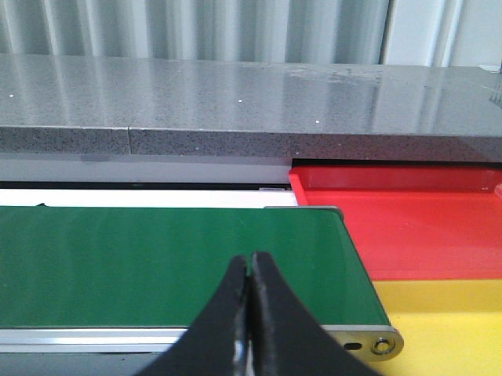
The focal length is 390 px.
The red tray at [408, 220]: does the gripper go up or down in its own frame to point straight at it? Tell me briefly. You'd move down.
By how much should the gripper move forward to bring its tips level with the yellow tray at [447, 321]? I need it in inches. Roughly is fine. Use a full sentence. The forward distance from the fingertips along the approach axis to the yellow tray at [447, 321] is 7 inches.
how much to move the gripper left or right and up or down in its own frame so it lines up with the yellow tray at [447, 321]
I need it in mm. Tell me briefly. The gripper should go 169 millimeters right and 165 millimeters down.
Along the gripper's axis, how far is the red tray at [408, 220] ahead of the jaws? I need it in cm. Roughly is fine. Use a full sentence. In the gripper's forward direction, the gap from the tips to the red tray at [408, 220] measures 34 centimeters.
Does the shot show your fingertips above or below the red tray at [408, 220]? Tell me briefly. In the shot, the fingertips are below the red tray at [408, 220].
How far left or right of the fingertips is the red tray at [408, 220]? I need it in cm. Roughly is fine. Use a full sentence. Taken left-right from the claw, the red tray at [408, 220] is located 20 centimeters right.
